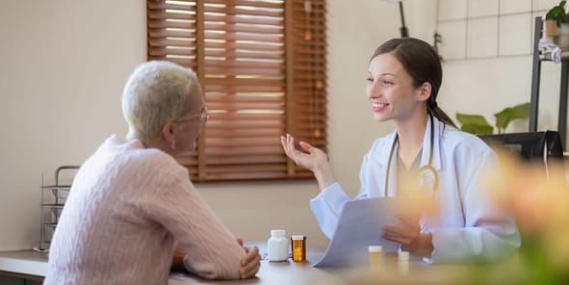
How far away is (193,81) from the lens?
2.47 metres

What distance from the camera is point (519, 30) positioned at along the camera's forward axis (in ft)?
16.1

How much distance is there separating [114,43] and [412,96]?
1.83 metres

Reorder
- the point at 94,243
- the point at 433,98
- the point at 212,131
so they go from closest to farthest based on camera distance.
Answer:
the point at 94,243 < the point at 433,98 < the point at 212,131

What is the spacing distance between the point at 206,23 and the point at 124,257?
8.09ft

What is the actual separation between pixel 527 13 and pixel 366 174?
2.33 metres

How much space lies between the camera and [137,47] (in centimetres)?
427

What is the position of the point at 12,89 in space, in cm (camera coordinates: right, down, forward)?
(-115, -23, 388)

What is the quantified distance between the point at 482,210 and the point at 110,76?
2.17 m

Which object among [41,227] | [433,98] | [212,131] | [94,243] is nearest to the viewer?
[94,243]

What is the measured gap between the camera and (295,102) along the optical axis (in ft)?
15.9

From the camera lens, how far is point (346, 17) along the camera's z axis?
500 centimetres

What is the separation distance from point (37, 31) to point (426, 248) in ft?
7.32

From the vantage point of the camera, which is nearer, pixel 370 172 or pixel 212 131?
pixel 370 172

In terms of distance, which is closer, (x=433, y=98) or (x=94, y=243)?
(x=94, y=243)

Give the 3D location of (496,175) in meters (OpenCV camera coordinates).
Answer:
(0.09, 0.01, 0.40)

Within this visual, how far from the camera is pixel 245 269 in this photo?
2317 millimetres

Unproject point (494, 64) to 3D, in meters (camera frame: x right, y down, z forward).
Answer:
(1.14, -0.42, 4.99)

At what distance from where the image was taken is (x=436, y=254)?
94.2 inches

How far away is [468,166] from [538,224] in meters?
2.30

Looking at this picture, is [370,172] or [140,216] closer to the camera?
[140,216]

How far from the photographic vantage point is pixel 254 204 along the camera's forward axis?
4663mm

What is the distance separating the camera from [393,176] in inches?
111
